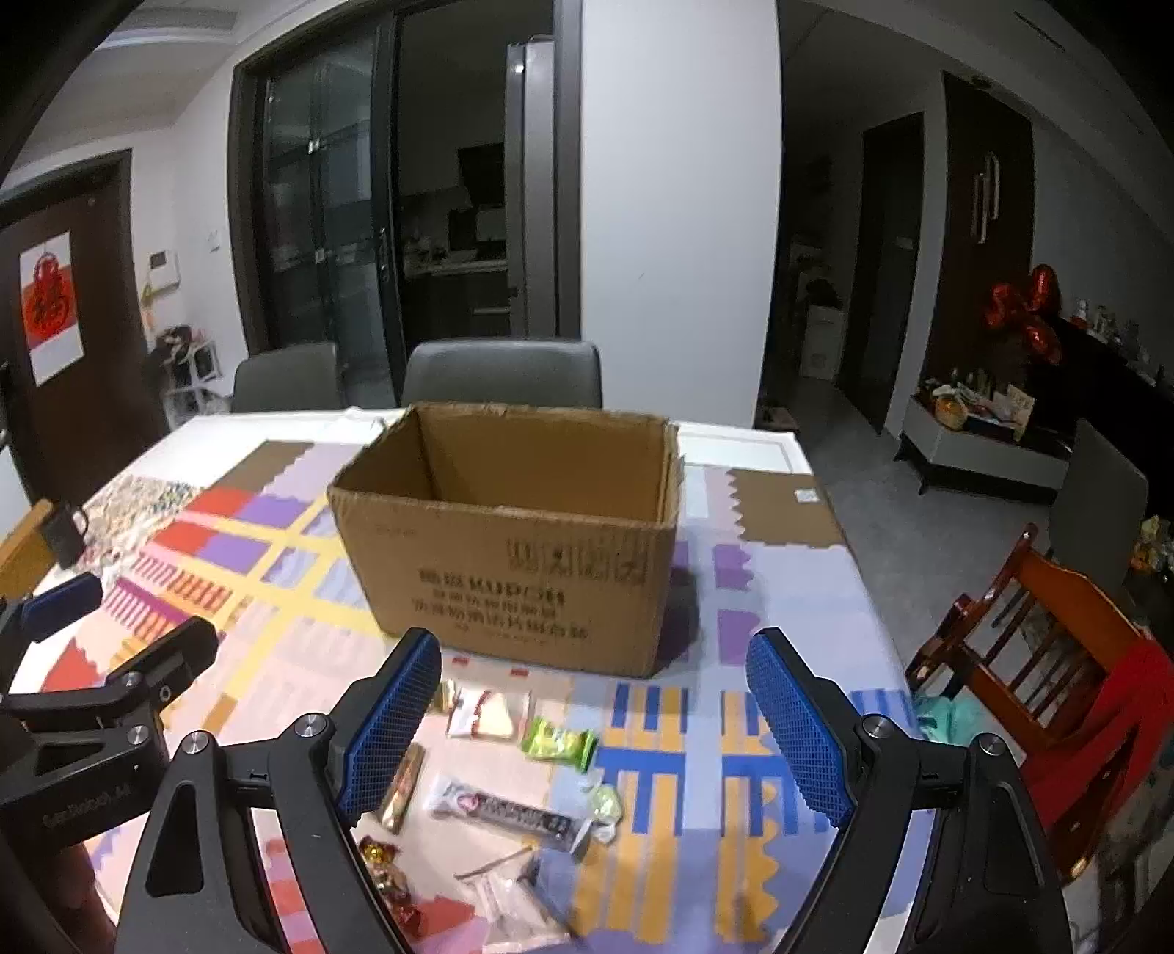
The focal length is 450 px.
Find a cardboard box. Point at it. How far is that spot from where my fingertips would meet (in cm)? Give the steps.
Where the fingertips would meet: at (597, 630), depth ~ 12.9 cm
Cardboard box: at (513, 542), depth ~ 25.9 cm
Forward = object depth - fingertip depth = 25.9 - 12.9 = 13.0 cm
Right of the fingertips ~ -4.8 cm
Down from the fingertips ~ -1.5 cm
Distance = sqrt(forward**2 + right**2 + down**2) = sqrt(13.0**2 + (-4.8)**2 + (-1.5)**2) = 13.9 cm
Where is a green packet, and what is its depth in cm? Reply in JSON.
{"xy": [560, 745], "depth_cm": 27.0}
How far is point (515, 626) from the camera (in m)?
0.306
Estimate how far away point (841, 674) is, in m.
0.317
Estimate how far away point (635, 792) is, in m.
0.252
